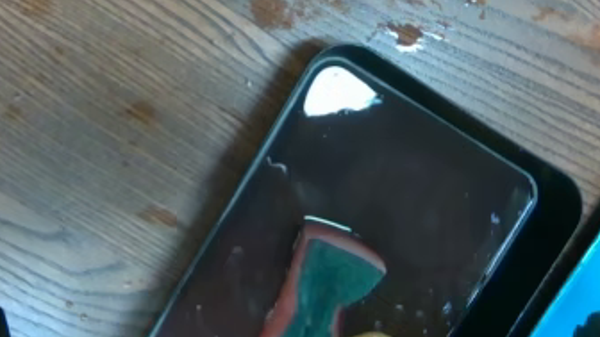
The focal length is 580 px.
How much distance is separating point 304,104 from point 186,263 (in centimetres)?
12.0

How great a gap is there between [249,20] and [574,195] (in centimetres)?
22.2

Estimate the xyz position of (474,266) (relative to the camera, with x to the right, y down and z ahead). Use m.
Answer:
(0.112, 0.063, 0.379)

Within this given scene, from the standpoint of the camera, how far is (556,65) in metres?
0.37

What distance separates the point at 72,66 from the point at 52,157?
0.05 meters

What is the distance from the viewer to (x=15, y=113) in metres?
0.33

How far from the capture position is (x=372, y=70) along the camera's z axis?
347 mm

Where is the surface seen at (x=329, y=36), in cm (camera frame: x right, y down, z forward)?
(1.7, -7.9, 34.2)

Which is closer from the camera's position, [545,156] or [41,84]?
[41,84]

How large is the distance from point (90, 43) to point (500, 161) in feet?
0.85

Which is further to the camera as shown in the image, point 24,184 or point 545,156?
point 545,156

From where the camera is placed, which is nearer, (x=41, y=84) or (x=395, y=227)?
(x=41, y=84)

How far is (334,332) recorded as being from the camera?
1.175ft

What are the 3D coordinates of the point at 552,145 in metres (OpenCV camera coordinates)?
(0.163, -0.015, 0.375)

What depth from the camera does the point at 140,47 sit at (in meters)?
0.33

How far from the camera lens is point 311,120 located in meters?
0.35

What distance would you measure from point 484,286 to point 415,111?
0.409 feet

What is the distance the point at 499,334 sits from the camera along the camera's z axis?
367mm

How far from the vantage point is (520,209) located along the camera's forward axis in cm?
37.6

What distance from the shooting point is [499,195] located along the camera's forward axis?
37.2 cm

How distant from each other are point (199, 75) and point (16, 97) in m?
0.10
